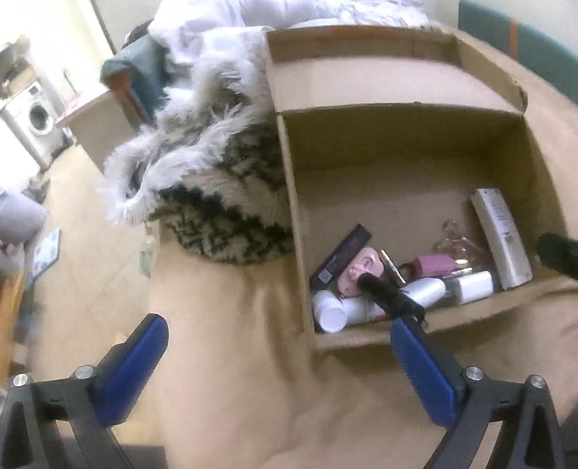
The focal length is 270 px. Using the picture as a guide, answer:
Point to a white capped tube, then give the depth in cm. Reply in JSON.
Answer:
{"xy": [332, 313], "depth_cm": 21.1}

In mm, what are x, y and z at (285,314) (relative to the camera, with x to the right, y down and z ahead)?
(-3, 80, 258)

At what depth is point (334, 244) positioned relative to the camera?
0.276m

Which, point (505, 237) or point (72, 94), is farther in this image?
point (72, 94)

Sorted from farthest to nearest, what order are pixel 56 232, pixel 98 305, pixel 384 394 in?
pixel 56 232 > pixel 98 305 > pixel 384 394

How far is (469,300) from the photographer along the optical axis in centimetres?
21.0

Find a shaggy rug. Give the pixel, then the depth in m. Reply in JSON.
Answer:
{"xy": [213, 186], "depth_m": 0.267}

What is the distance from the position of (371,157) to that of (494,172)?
18.3 cm

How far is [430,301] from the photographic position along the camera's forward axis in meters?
0.217

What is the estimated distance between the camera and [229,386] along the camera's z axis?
0.221 meters

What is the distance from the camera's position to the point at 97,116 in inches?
23.20

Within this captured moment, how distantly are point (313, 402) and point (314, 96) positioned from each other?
0.274 meters

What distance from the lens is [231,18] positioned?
1.531 feet

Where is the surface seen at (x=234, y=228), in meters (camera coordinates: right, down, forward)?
(-0.059, -0.007, 0.286)

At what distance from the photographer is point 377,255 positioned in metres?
0.260

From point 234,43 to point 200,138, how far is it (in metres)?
0.258

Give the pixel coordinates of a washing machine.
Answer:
(36, 116)

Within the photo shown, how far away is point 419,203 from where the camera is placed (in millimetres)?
279

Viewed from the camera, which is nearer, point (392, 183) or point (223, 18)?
point (392, 183)

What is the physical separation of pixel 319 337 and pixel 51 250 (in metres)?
1.541
